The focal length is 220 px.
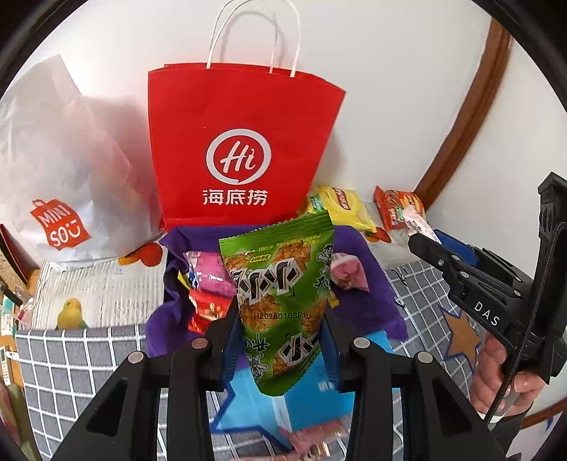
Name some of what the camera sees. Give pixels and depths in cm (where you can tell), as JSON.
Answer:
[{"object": "white Miniso bag", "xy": [60, 177]}, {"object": "red paper bag", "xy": [241, 149], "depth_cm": 25.0}, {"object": "green snack packet", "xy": [279, 283], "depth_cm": 9.0}, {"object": "pink packet", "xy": [416, 221], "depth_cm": 16.0}, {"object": "purple cloth bag", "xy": [368, 262], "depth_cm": 36.2}]

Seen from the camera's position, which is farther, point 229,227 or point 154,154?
point 229,227

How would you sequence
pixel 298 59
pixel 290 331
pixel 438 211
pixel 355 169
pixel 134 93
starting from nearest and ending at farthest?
1. pixel 290 331
2. pixel 134 93
3. pixel 298 59
4. pixel 355 169
5. pixel 438 211

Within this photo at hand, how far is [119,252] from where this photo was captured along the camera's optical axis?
0.911 ft

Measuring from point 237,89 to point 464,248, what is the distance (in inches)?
10.99

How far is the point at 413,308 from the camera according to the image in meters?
0.345

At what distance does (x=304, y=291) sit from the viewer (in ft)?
0.293

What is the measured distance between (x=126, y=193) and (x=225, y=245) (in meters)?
0.249

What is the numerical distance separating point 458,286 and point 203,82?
28.1 cm

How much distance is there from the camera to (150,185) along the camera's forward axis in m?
0.302

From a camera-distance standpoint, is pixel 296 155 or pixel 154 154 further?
pixel 296 155

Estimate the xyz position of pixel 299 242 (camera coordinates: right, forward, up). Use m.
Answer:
(0.008, 0.090, 0.002)

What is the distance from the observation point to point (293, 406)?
0.564 feet

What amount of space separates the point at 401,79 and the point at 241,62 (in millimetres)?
311

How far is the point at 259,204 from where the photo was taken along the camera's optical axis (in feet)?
1.071

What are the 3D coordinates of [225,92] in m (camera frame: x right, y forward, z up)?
(-0.058, 0.186, 0.165)

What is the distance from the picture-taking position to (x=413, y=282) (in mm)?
390

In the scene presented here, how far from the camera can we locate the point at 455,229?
491 mm
